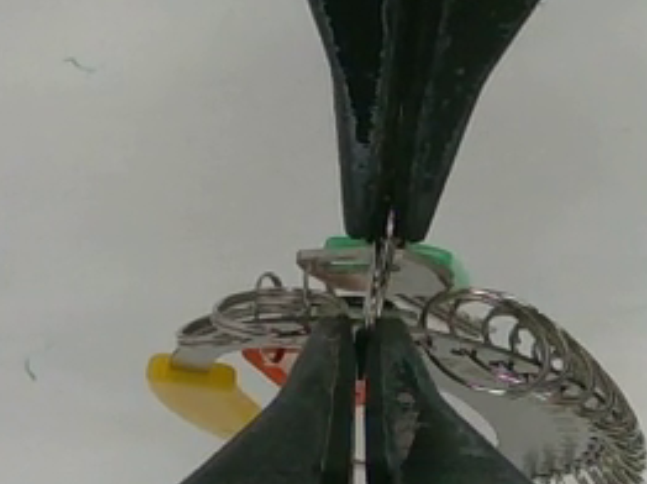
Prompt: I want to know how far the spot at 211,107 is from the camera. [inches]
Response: About 15.6 inches from the camera.

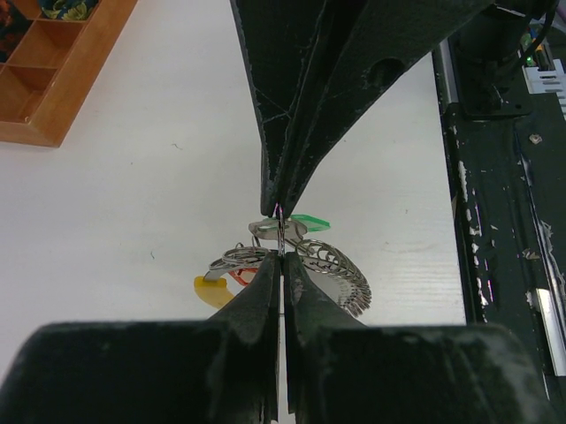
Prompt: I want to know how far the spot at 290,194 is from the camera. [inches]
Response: About 4.9 inches from the camera.

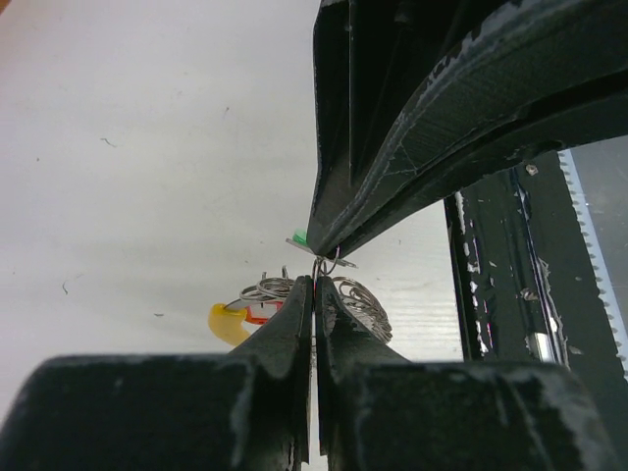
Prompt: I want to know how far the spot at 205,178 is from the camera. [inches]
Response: About 13.2 inches from the camera.

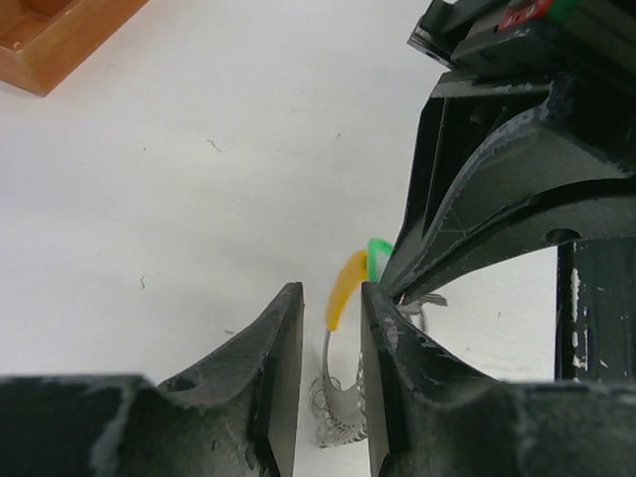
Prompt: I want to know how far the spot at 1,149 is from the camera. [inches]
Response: About 15.4 inches from the camera.

